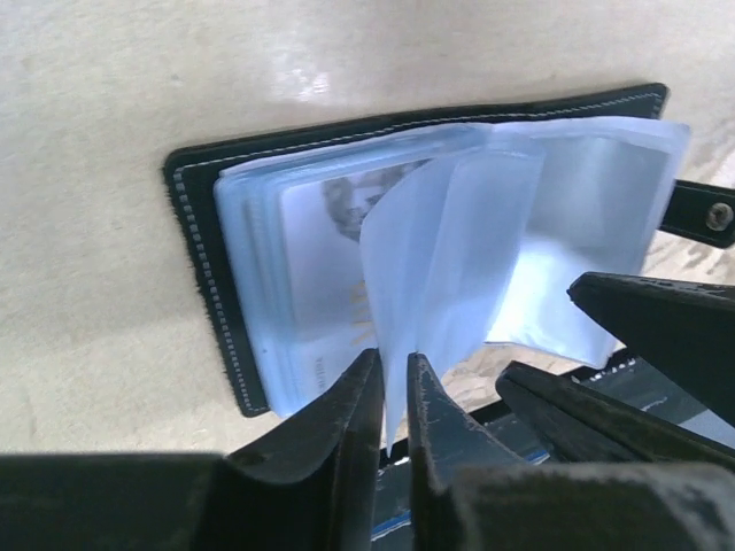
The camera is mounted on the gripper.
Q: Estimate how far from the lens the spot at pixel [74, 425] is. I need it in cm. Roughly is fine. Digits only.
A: 16
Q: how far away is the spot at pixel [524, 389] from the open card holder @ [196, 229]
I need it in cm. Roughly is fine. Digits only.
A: 9
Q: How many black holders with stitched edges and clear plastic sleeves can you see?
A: There is one.
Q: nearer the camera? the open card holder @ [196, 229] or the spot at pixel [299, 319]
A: open card holder @ [196, 229]
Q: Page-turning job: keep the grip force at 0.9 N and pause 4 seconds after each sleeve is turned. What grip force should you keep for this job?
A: 0.9 N
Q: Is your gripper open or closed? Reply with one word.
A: Closed
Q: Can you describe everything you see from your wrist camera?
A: A black holder with light stitching along its edge lies on a pale, speckled surface, with a strap and snap at one side. Its translucent plastic sleeves are fanned out, and a pale card with a grey picture and gold markings shows through some of them. Dark gripper parts reach in from the bottom and right, with the fingertips at one of the sleeves.
